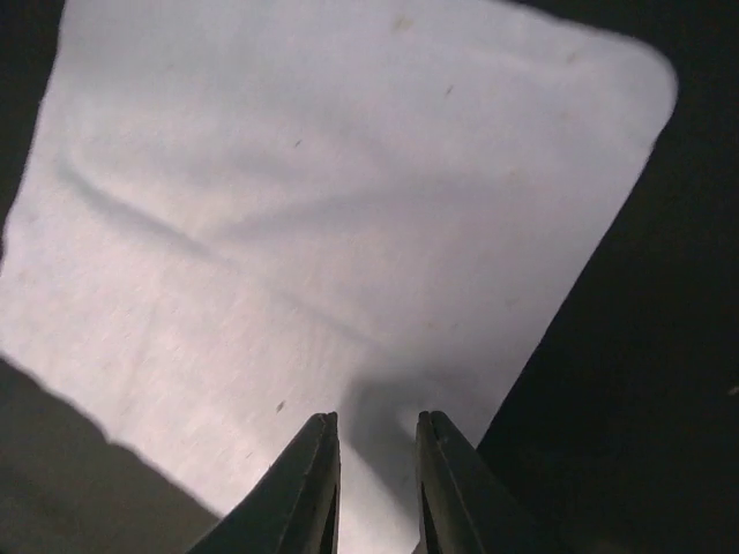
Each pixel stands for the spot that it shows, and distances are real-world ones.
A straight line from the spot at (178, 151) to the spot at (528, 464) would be 11cm long.
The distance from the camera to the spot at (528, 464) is 9cm.
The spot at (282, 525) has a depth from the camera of 5cm.
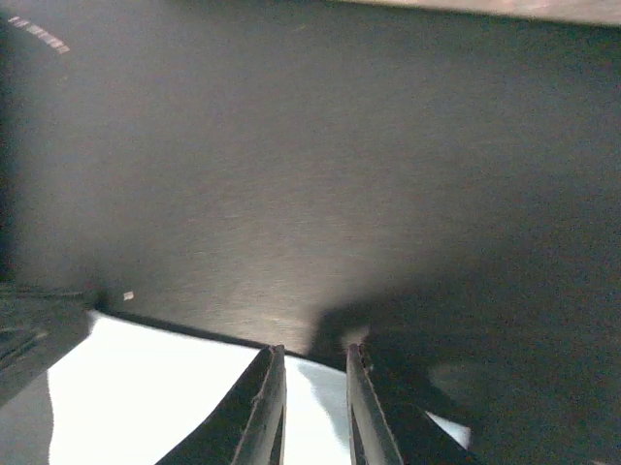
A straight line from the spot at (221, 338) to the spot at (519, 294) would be 8cm long.
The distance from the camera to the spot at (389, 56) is 9cm.
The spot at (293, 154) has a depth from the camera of 11cm.
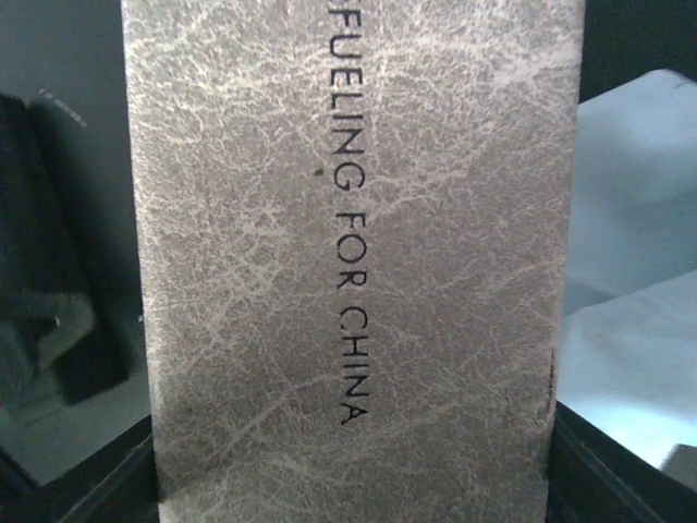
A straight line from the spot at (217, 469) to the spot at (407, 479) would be 3cm long.
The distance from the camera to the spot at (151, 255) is 6cm.
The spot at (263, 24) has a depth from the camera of 6cm.
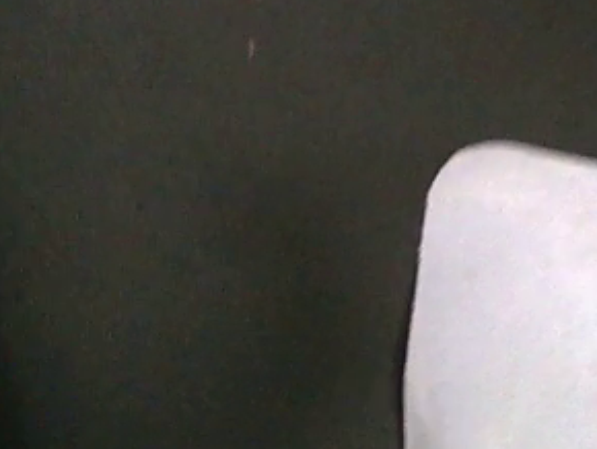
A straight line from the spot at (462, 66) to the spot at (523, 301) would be 4cm long.
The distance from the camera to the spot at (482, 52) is 14cm.
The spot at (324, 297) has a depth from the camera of 13cm.
